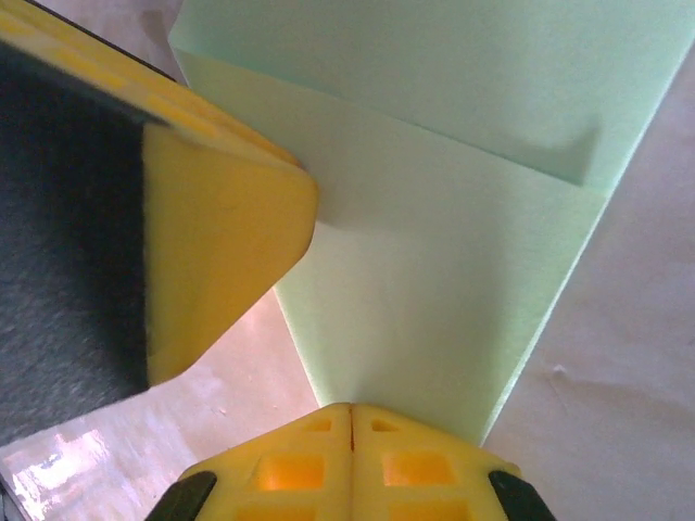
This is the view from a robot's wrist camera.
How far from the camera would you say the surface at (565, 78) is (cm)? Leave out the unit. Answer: 6.0
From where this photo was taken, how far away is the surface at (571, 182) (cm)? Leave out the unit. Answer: 6.2
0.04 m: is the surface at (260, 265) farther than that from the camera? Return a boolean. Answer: True
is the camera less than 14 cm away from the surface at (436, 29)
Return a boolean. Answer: True
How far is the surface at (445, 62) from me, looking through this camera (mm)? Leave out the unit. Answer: 69
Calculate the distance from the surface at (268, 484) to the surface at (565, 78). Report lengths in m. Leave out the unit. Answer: 0.076
